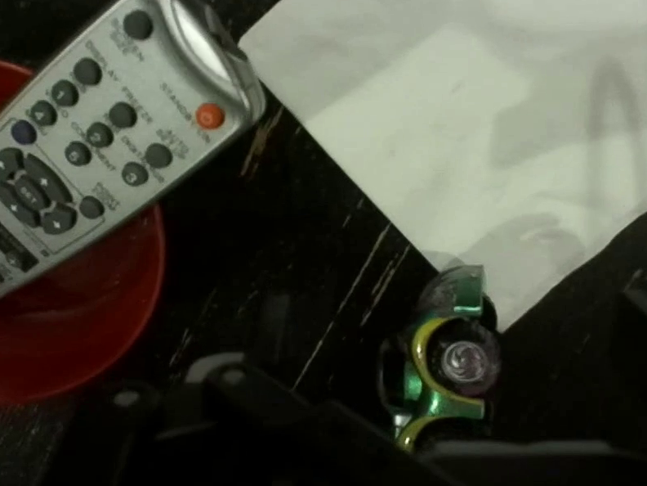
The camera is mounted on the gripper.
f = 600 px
Question: camera to the toy car at (x=443, y=370) distance pls
Answer: 21 centimetres

Question: Report the depth value at the point at (x=412, y=215).
Answer: 26 centimetres

Question: Which sits further from the lens, the red bowl at (x=91, y=337) or the point at (x=40, y=78)?
Answer: the red bowl at (x=91, y=337)

Question: Estimate the distance between the camera and the silver remote at (x=60, y=158).
Answer: 18 centimetres

Question: Please tell me the depth of the point at (x=46, y=85) as seen from the camera.
Answer: 17 centimetres

Question: 10 centimetres — is the point at (x=285, y=161) closer than that to the camera? Write 1 for yes and 0 for no.
Answer: 0

